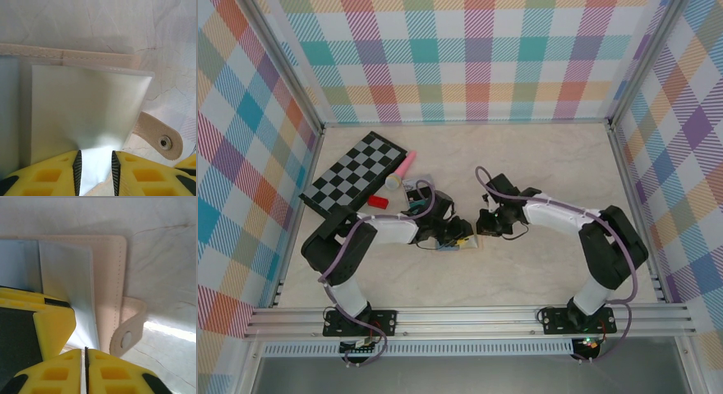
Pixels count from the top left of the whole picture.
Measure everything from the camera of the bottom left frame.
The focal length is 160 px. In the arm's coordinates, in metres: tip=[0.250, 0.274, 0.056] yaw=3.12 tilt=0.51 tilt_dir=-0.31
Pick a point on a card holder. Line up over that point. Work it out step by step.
Card holder: pixel (110, 279)
Where the gripper would land: (109, 324)
Offset right in the picture: about -0.001 m
Offset up in the picture: about 0.037 m
Picture right, in the arm's axes = (cos(yaw), sin(yaw)) = (cos(3.12), sin(3.12)) = (-1.000, 0.022)
Picture up, in the arm's axes = (-sin(yaw), cos(yaw)) = (-0.022, -1.000)
Move = offset right * picture right + offset up * picture up = -0.001 * (-1.000, 0.022) + 0.037 * (-0.022, -1.000) = (0.000, -0.037) m
New position = tip + move = (0.250, 0.274) + (0.000, -0.037) = (0.250, 0.237) m
Distance to move = sqrt(0.000^2 + (-0.037)^2) = 0.037 m
Lined up before moving (within 0.02 m)? 0.037 >= 0.02, so no
